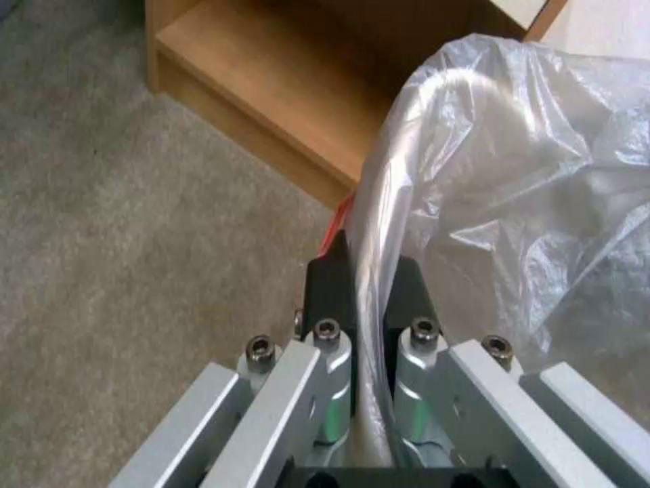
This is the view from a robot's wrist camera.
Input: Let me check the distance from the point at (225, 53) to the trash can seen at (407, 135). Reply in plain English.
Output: I get 0.418 m.
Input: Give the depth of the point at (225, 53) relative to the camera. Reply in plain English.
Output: Depth: 0.458 m.
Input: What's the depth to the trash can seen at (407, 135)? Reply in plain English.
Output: The camera is 0.117 m from the trash can seen at (407, 135).
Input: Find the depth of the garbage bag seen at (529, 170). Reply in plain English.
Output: The camera is 0.148 m from the garbage bag seen at (529, 170).
